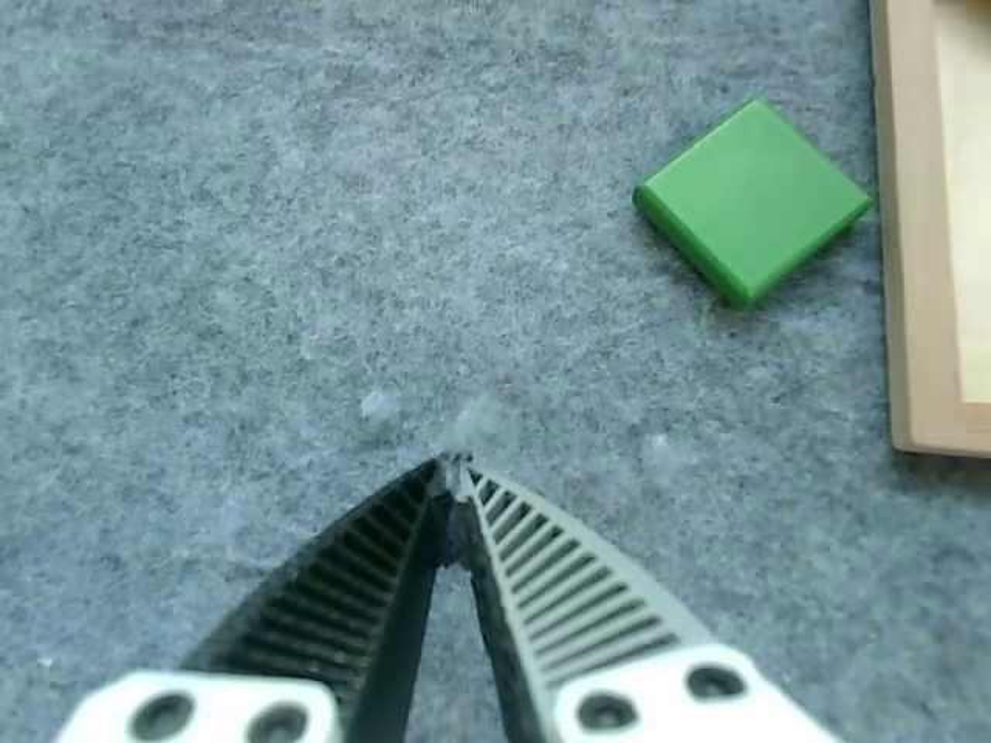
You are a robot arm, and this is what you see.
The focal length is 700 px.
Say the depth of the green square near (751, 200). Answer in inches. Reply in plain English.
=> The depth of the green square near (751, 200) is 5.8 in.
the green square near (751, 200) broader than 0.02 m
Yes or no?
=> Yes.
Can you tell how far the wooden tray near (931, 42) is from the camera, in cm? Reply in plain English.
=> The wooden tray near (931, 42) is at a depth of 15.2 cm.
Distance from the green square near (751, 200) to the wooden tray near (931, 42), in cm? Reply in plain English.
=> From the wooden tray near (931, 42) to the green square near (751, 200) it is 5.5 cm.
